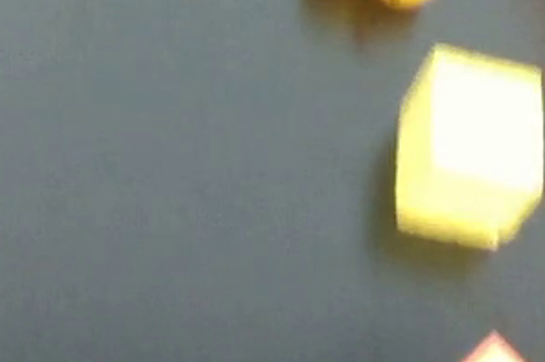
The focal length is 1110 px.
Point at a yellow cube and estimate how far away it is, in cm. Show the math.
Pixel: (472, 114)
Edge pixels: (398, 141), (543, 152)
Span in pixels = √((543 − 398)² + (152 − 141)²) = 145 px
Real span ≈ 4.8 cm
Distance from the camera = focal length × real span ÷ span in pixels = 1110 × 4.8 ÷ 145 = 36.7 cm
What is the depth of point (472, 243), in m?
0.370
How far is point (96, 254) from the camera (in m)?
0.340
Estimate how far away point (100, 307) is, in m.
0.331
